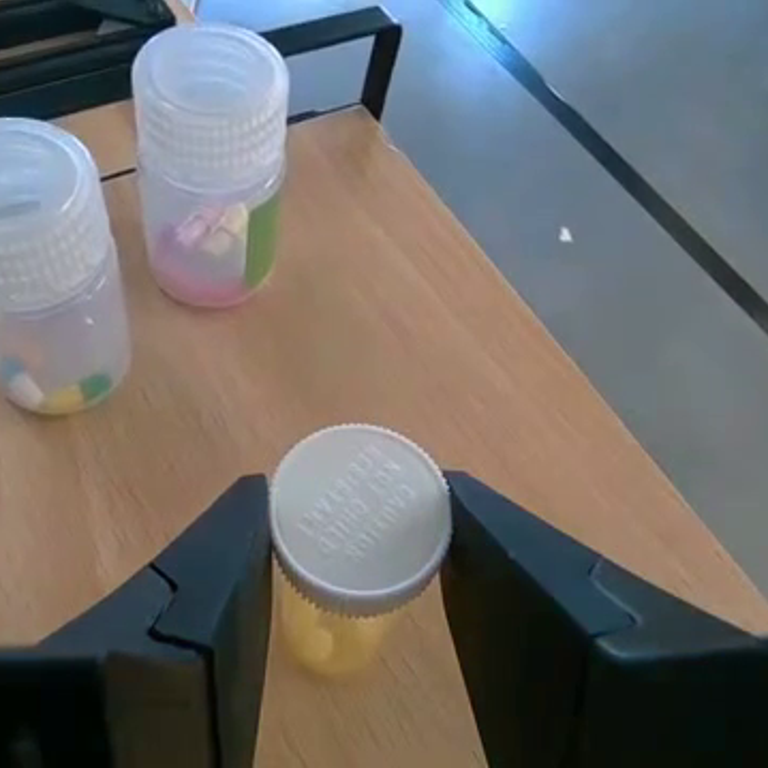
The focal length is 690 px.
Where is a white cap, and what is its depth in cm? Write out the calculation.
Position in the image: (358, 486)
Edges: (360, 426), (360, 615)
Apparent size = 615 − 426 = 189 px
True size ≈ 2.6 cm
Depth = focal length × true size ÷ apparent size = 690 × 2.6 ÷ 189 = 9.5 cm
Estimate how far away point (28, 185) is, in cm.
12.3
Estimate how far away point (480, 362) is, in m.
0.18
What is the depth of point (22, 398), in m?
0.16
